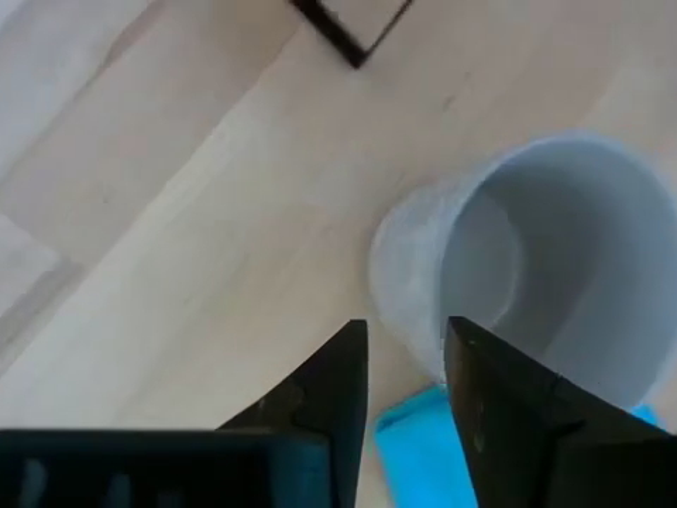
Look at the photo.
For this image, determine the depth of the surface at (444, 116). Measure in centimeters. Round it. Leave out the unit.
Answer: 23
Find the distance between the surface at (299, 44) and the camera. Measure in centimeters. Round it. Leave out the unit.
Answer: 21
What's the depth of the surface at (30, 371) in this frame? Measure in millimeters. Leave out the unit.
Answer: 190
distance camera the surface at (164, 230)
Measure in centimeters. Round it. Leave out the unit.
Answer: 20
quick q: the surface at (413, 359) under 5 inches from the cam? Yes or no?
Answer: no
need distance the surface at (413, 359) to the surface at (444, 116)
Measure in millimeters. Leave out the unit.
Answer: 125
